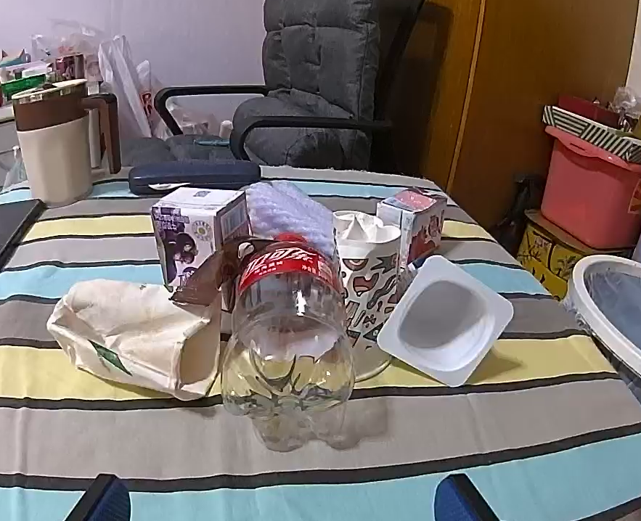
**distance from camera to the beige jug at column 54, row 146 (centimetres)? Digits only.**
40.4

**I want to know how far the striped tablecloth at column 0, row 502 is from the dark case at column 192, row 175. Report lengths in centimetres. Digits only.**
39.1

**Check which of the pink tub at column 599, row 197 and the striped tablecloth at column 0, row 502 is farther from the camera.**
pink tub

**Where along the depth axis is the white yogurt tub at column 443, row 324, counting from the camera (centimetres)? Digits only.**
24.9

**As seen in the photo, which lies farther from the camera: pixel column 358, row 51 or the patterned paper cup at column 363, row 277?**
pixel column 358, row 51

